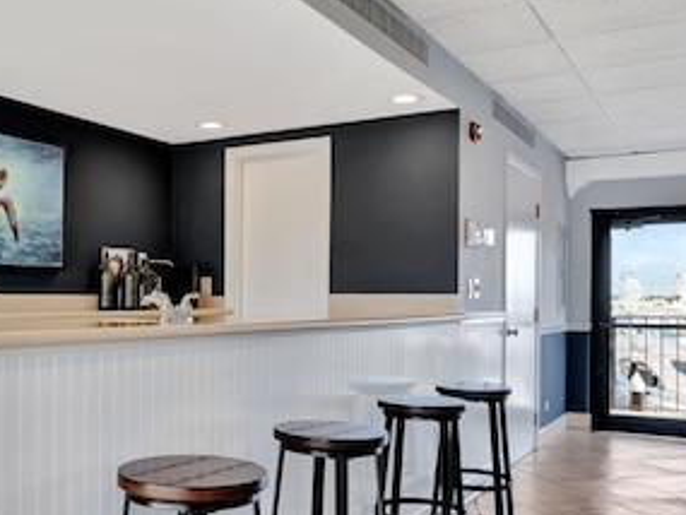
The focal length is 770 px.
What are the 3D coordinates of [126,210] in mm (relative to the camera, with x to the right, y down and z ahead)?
(-1519, -327, 5198)

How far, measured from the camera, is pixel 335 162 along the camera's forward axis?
16.7ft

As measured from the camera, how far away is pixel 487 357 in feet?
16.7

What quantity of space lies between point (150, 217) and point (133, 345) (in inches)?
142

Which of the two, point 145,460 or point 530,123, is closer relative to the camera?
point 145,460

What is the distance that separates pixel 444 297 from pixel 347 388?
156cm

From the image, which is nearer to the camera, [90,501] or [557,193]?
[90,501]

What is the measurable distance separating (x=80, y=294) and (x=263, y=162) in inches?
62.1

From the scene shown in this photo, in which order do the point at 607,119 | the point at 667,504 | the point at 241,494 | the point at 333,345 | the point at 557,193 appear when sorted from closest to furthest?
1. the point at 241,494
2. the point at 333,345
3. the point at 667,504
4. the point at 607,119
5. the point at 557,193

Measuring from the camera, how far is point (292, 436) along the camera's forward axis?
2358mm

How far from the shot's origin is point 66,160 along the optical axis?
4.64m

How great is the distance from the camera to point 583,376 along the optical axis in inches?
306

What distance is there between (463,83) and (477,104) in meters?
0.30

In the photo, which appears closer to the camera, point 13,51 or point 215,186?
point 13,51

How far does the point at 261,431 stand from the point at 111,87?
2.36 meters

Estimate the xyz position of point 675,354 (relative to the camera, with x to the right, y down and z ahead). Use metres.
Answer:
(2.99, 0.93, 7.64)

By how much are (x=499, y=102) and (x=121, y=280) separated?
2.83 m

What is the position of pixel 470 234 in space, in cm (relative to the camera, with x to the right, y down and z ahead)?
(72, -12, 477)

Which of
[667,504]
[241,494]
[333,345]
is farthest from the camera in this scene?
[667,504]

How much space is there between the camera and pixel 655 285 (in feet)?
25.4

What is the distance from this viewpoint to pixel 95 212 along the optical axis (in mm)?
4922

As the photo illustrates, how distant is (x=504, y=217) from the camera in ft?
18.1

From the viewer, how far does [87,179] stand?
16.0ft
